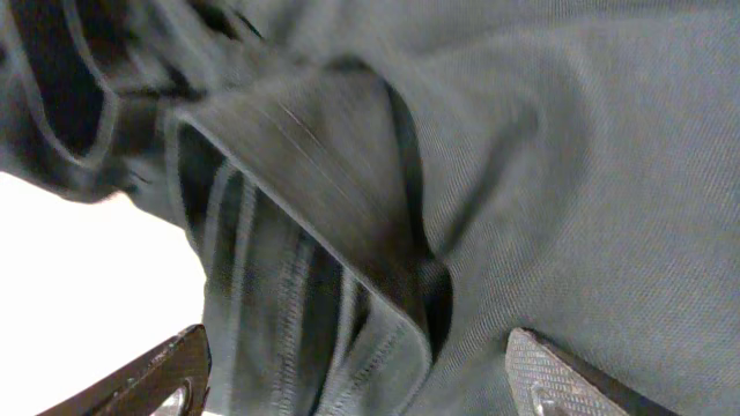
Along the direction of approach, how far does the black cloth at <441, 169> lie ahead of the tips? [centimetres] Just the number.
3.7
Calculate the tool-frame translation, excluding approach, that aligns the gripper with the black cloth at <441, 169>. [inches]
0.9 right / 1.3 up
